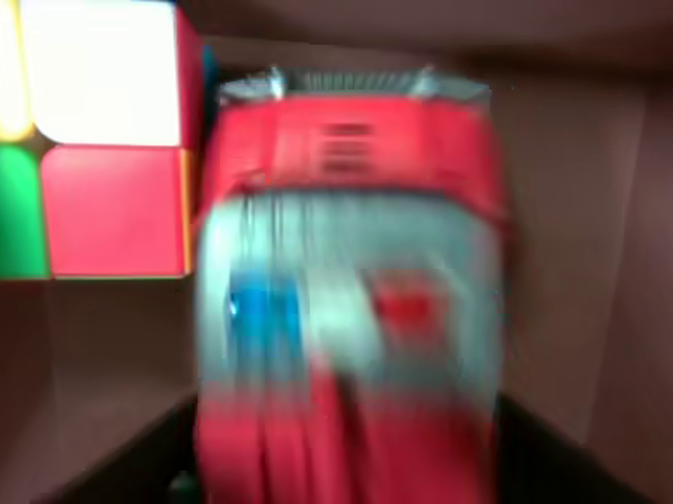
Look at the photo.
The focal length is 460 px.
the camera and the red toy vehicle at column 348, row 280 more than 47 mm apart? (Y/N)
Y.
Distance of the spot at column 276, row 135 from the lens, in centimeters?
7.6 cm.
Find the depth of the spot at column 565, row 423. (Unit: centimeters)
16.9 cm.
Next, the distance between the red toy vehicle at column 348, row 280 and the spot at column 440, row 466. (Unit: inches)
1.2 in.
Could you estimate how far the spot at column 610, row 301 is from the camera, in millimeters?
158 mm.
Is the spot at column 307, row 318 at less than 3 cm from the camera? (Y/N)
N.
